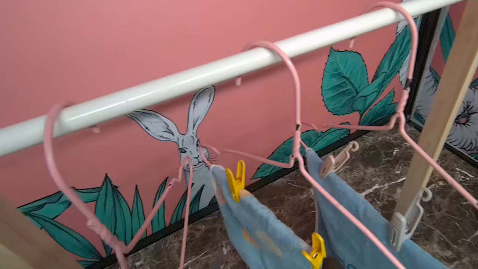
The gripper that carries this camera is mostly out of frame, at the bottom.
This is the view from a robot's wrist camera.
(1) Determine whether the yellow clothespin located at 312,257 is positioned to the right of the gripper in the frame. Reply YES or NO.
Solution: YES.
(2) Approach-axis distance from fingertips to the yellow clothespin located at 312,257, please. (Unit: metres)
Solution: Approx. 0.113 m.
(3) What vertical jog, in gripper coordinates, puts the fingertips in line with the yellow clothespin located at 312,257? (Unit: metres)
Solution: Down by 0.146 m.
